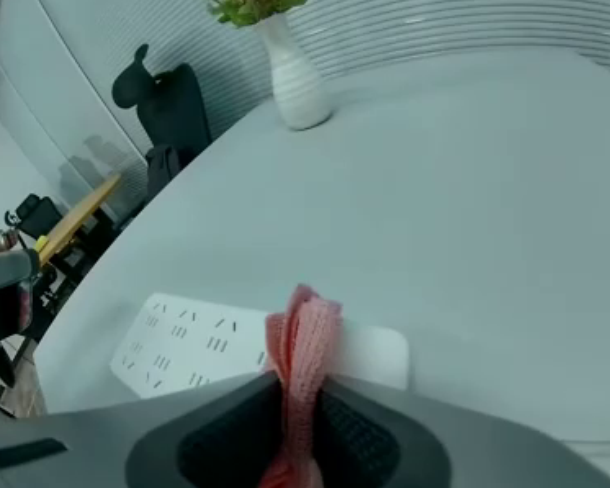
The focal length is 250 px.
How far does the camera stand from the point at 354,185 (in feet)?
0.878

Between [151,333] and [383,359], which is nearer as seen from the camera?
[383,359]

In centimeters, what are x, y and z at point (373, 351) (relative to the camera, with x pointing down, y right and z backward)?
(5.5, 3.6, -11.9)

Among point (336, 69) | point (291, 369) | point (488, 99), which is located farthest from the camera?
point (336, 69)

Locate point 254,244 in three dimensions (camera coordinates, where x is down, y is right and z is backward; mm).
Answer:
(1, -54, -257)

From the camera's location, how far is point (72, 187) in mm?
2040

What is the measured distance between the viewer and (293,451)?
0.090 meters

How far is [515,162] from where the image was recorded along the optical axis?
0.201 meters

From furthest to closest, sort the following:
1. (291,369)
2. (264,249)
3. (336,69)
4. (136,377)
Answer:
(336,69), (264,249), (136,377), (291,369)

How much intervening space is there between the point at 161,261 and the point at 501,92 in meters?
0.593

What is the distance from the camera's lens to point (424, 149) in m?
0.268

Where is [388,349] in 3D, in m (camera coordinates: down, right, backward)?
(0.054, 0.043, -0.117)

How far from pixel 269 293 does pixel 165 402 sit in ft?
0.457

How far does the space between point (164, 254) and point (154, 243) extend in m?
0.061

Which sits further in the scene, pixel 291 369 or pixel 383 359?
pixel 383 359

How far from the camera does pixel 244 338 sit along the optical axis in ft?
0.474

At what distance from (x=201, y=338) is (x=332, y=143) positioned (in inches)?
12.77

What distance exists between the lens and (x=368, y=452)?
0.060 meters

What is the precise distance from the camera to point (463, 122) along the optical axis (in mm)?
284

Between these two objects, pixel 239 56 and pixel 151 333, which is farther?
pixel 239 56

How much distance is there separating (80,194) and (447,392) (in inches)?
127.75

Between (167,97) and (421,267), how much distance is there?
1.105 m

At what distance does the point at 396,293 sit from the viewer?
6.38 inches
